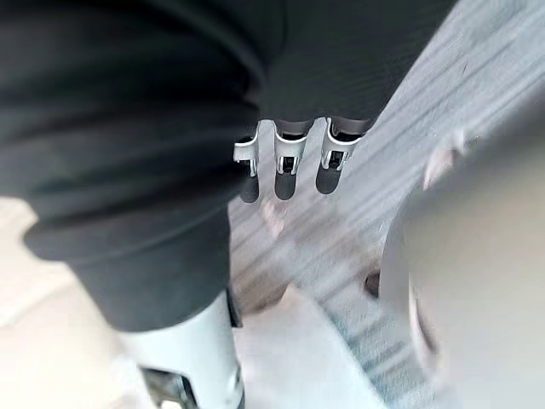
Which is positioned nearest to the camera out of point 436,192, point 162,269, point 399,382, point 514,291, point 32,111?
point 32,111

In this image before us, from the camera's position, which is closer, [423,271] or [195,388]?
[195,388]

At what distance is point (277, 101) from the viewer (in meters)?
0.080

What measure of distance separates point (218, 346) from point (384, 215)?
0.530m

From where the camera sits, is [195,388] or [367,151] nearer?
[195,388]

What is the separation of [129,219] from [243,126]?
0.033 m

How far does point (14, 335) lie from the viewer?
1.138 feet

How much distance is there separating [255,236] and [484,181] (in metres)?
0.577

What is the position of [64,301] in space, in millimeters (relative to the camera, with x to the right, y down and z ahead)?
(-288, 124, 366)

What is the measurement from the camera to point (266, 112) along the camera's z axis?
0.282ft

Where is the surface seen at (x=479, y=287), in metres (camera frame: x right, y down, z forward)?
(0.075, 0.026, 0.090)

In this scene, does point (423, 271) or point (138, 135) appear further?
point (423, 271)

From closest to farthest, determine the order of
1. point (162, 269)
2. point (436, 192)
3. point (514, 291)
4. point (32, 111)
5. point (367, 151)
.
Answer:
1. point (32, 111)
2. point (162, 269)
3. point (514, 291)
4. point (436, 192)
5. point (367, 151)

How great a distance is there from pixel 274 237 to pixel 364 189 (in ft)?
0.764

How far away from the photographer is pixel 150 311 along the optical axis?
63 millimetres

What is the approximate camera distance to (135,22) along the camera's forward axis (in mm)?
39

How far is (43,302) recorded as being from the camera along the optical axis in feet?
1.191

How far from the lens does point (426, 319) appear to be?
4.41 inches

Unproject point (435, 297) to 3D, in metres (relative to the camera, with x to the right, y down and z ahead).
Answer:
(0.070, 0.034, 0.106)

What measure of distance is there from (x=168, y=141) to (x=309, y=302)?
22.45 inches

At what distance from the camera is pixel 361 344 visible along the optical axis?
513 mm

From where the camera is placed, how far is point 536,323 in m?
0.077

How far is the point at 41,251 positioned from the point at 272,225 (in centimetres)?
58.9
